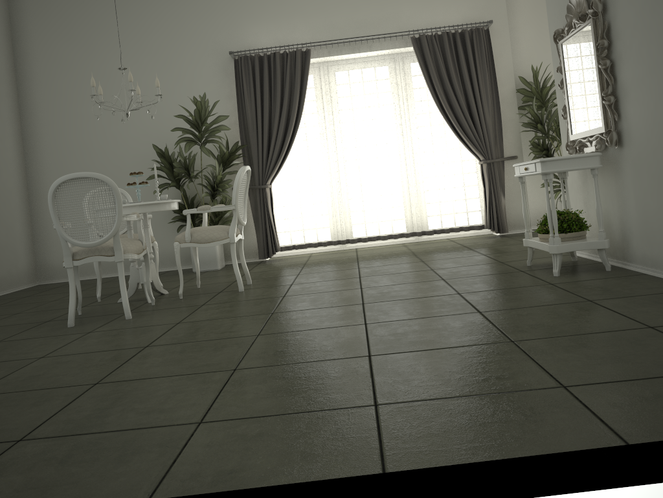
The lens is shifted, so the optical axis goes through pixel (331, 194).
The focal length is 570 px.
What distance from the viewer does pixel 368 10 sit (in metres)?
7.32

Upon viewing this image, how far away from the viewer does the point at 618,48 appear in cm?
372

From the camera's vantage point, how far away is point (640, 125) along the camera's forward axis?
3.55 meters

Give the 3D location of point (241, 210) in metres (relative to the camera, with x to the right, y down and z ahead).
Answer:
(-0.79, 0.14, 5.04)

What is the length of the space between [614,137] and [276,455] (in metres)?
3.19

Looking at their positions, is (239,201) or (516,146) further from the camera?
(516,146)

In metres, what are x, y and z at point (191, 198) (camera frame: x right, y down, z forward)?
(-1.72, 0.05, 7.01)

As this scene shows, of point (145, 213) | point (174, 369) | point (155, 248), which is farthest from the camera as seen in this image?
point (155, 248)

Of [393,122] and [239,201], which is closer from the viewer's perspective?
[239,201]

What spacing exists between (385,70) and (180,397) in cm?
572

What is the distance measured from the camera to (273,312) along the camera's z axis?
3715mm

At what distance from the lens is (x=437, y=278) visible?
14.3 ft

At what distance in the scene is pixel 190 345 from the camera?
3.04 m

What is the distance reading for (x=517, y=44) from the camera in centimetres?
755

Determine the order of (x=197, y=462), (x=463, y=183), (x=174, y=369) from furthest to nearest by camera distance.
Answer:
(x=463, y=183)
(x=174, y=369)
(x=197, y=462)

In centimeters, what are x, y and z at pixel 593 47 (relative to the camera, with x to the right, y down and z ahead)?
(180, -101, 392)

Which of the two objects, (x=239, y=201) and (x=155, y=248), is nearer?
(x=239, y=201)

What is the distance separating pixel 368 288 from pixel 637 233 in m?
1.85

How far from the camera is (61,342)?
3.49 metres

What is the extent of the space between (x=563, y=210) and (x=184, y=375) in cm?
323

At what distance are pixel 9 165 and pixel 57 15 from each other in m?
2.04

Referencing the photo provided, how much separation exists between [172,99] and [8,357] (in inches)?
185

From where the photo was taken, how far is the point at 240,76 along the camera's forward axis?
7.16 metres
